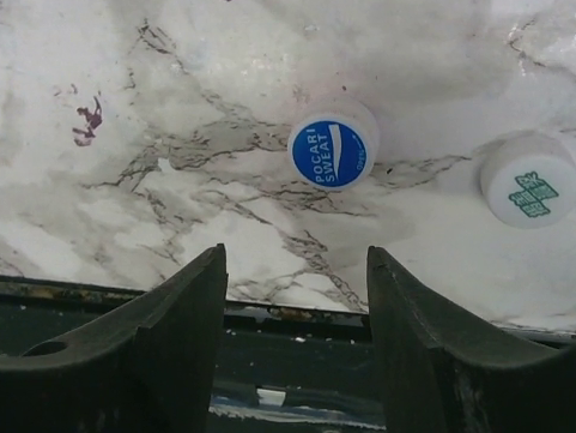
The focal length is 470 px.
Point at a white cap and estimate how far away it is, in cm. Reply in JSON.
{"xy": [529, 178], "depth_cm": 15.0}
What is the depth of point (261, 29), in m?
0.15
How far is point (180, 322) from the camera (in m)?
0.10
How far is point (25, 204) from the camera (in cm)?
21.8
